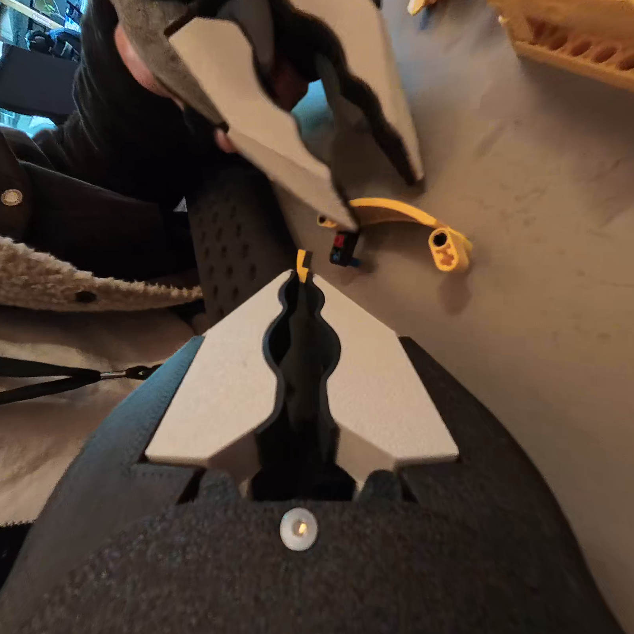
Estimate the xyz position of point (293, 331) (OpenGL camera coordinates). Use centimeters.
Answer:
(-1.4, -0.8, -17.3)

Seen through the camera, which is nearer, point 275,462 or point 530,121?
point 530,121

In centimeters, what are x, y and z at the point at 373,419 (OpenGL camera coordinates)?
(1.2, -2.3, -7.2)

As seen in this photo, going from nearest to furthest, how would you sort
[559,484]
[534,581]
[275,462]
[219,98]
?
[534,581], [559,484], [219,98], [275,462]

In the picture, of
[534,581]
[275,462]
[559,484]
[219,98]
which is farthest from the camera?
[275,462]

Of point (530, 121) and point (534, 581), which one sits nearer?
point (534, 581)

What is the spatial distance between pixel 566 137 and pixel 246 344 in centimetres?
12.3

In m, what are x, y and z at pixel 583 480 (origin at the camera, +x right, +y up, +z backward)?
(0.075, -0.046, -0.095)

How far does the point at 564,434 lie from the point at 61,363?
0.950ft

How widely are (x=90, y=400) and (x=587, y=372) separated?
0.933ft

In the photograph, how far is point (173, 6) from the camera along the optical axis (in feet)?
0.383

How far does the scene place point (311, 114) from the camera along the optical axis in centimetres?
21.4

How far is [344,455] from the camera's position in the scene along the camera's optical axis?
0.072m

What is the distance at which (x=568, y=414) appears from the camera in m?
0.099

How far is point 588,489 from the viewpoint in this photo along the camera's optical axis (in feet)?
0.308

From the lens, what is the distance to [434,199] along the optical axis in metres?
0.140

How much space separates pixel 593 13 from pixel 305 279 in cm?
10.8

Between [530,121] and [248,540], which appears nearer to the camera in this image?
[248,540]

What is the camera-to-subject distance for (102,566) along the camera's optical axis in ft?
0.149

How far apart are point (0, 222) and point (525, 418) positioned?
0.342 meters

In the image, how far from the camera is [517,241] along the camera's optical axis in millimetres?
114

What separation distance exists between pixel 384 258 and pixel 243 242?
11.1 centimetres

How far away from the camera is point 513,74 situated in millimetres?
121
